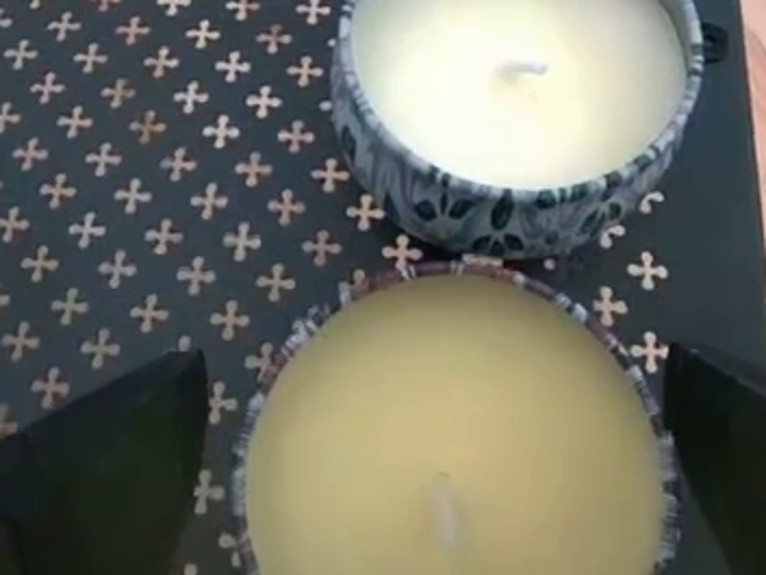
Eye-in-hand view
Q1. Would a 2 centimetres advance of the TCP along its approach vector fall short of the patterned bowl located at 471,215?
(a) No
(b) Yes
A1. a

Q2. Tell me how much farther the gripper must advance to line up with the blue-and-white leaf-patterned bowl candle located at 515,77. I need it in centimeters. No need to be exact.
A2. 2 centimetres

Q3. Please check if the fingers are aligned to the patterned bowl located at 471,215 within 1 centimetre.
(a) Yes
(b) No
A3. b

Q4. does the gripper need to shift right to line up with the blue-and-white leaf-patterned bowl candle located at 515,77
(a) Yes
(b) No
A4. a

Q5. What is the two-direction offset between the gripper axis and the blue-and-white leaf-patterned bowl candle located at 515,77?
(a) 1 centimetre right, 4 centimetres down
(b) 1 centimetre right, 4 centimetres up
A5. b

